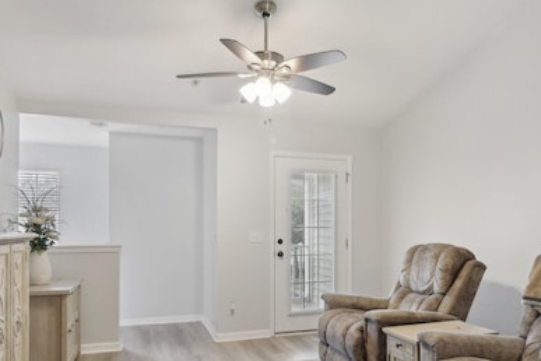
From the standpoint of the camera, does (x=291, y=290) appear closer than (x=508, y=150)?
No

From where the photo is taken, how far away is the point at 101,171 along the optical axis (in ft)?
20.0

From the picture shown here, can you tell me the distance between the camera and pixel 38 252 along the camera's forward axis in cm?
336

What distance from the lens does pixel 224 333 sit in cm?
428

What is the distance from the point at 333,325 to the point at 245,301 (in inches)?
63.4

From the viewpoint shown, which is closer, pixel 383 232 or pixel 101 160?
pixel 383 232

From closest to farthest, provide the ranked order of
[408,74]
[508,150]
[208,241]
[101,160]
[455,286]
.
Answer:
[455,286] < [508,150] < [408,74] < [208,241] < [101,160]

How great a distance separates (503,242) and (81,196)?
17.9ft

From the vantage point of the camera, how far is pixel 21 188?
577cm

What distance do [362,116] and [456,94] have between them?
111 centimetres

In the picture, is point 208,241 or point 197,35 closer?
point 197,35

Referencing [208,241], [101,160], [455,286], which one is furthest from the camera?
[101,160]

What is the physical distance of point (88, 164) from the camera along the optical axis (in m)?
6.07

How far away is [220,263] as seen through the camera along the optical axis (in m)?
4.37

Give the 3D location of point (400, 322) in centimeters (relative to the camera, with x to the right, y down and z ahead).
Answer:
(89, 97, 266)

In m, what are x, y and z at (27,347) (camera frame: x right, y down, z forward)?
(-1.52, 1.05, 2.41)

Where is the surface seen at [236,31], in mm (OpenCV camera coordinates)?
(-268, -1160, 3367)

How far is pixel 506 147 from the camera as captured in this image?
3491mm

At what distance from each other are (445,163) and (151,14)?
9.94 ft

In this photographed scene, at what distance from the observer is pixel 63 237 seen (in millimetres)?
5842

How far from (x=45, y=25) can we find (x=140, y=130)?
2099 mm

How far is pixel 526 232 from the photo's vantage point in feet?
10.6

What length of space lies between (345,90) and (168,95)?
71.8 inches
